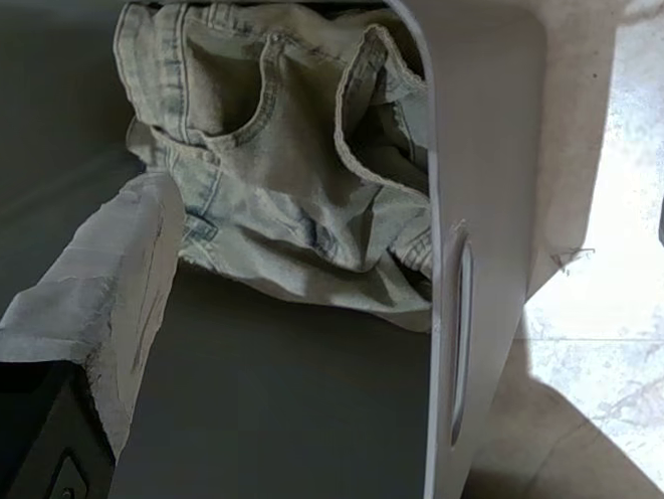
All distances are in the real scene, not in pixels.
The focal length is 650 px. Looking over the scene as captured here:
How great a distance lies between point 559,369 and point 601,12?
0.889ft

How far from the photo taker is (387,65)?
42.2cm

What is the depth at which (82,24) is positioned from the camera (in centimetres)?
44.7

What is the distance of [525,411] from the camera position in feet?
1.753

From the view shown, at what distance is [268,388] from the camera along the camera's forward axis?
1.424 feet

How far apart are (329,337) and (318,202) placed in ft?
0.395

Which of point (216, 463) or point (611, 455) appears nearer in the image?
point (216, 463)

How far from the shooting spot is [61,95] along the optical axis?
1.560 ft

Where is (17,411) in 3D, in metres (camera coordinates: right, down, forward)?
(-0.034, 0.017, 0.072)

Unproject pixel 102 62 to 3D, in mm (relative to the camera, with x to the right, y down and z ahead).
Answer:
(-176, -144, 501)

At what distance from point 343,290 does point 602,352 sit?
0.687ft

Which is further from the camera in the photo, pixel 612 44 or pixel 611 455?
pixel 611 455

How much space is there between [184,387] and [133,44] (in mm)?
217

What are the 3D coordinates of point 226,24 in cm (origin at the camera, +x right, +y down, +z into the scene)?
(-6.2, -13.2, 37.9)

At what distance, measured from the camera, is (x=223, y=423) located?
402 millimetres

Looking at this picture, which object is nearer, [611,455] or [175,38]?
[175,38]

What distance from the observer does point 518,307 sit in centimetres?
42.8

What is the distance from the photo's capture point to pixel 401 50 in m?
0.407

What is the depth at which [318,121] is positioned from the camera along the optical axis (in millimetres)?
425

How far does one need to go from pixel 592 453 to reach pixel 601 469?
16 millimetres

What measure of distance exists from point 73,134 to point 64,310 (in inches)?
17.72
